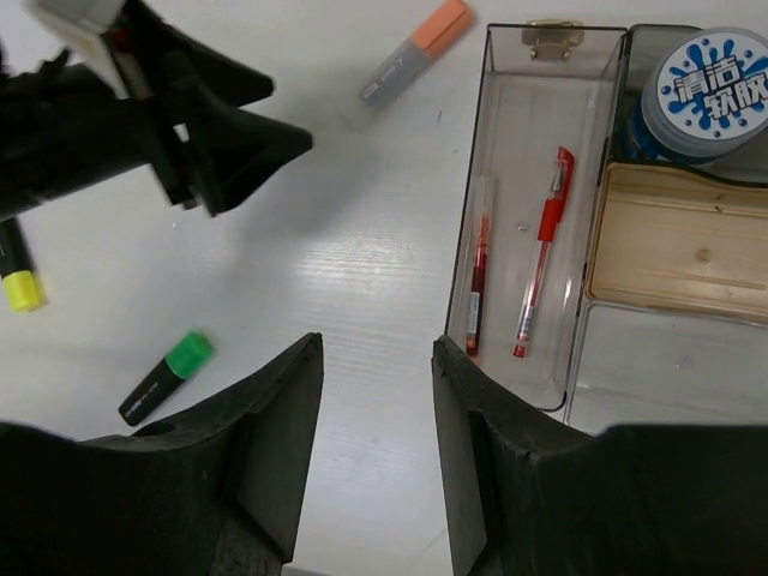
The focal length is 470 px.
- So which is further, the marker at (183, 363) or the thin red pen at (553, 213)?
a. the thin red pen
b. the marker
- b. the marker
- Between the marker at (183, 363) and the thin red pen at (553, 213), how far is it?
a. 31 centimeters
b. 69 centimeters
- a. 31 centimeters
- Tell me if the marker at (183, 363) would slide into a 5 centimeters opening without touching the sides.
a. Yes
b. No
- a. Yes
